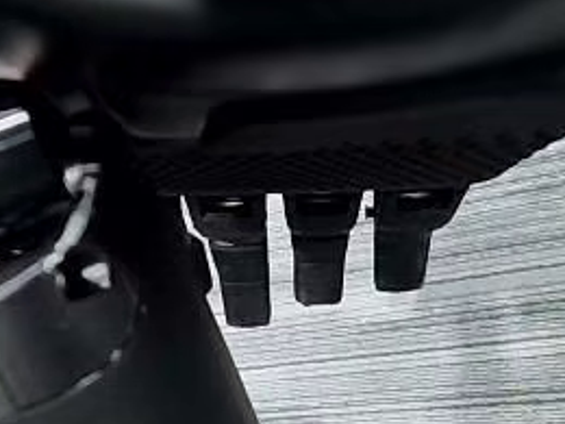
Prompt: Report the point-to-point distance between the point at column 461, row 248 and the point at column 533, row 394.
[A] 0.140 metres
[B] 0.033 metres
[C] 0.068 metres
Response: [A] 0.140 metres

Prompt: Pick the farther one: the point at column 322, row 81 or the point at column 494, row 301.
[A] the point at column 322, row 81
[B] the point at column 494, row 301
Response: [B] the point at column 494, row 301

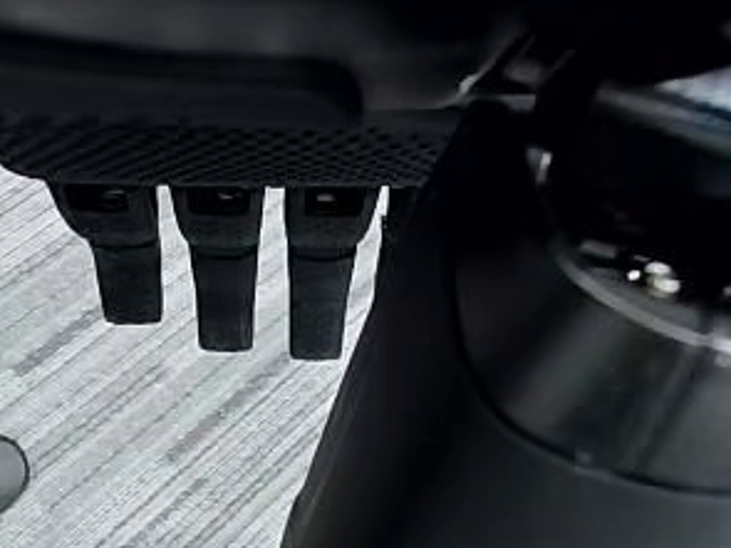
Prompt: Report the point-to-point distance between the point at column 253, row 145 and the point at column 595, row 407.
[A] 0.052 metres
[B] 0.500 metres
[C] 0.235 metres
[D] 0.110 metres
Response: [A] 0.052 metres

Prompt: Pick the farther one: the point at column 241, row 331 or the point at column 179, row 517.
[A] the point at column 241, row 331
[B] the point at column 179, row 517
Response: [B] the point at column 179, row 517

